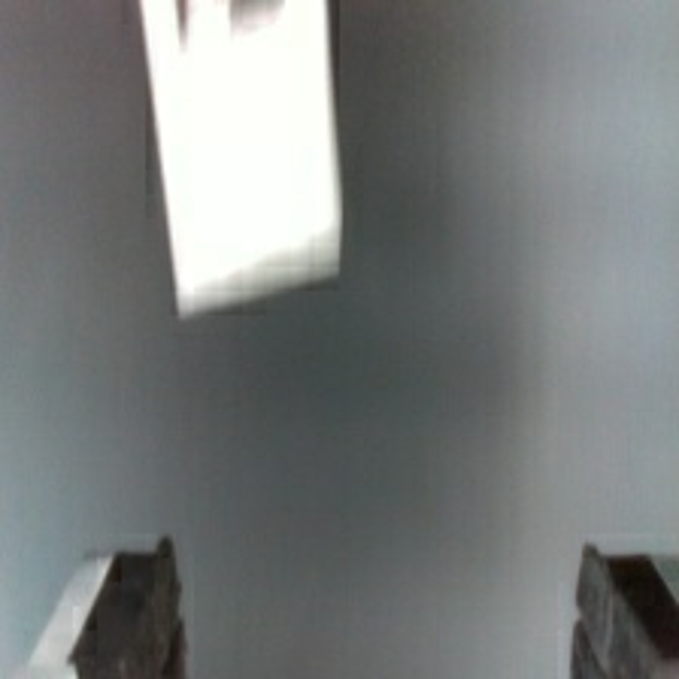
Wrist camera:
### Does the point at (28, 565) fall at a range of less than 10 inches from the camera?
Yes

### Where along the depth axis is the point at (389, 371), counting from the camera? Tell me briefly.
The distance between the lens and the point at (389, 371) is 4.9 inches.

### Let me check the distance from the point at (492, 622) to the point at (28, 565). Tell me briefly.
The point at (492, 622) and the point at (28, 565) are 4.9 inches apart.

